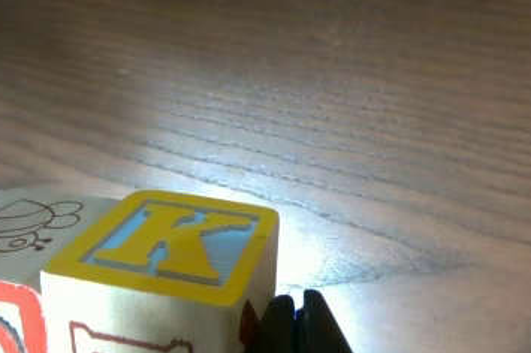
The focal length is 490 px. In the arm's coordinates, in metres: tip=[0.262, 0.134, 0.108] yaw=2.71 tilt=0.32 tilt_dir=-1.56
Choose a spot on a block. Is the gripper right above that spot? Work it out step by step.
Block: pixel (159, 284)
Spot straight below the gripper: (325, 197)
Gap right in the image ≈ -0.016 m
Gap up in the image ≈ 0.018 m, ignoring height (the point only appears below the landing spot because of the viewpoint)
Image right, in the arm's axes = (cos(yaw), sin(yaw)) = (cos(2.71), sin(2.71)) = (-0.908, 0.418)
Image up, in the arm's axes = (-sin(yaw), cos(yaw)) = (-0.418, -0.908)
Move = gap right × image right + gap up × image up = -0.016 × (-0.908, 0.418) + 0.018 × (-0.418, -0.908) = (0.007, -0.023) m
Target = tip + move = (0.262, 0.134) + (0.007, -0.023) = (0.269, 0.111) m
Distance to move = √(0.007² + (-0.023)²) = 0.024 m
Lined up (within 0.02 m)? 0.024 ≥ 0.02, so no
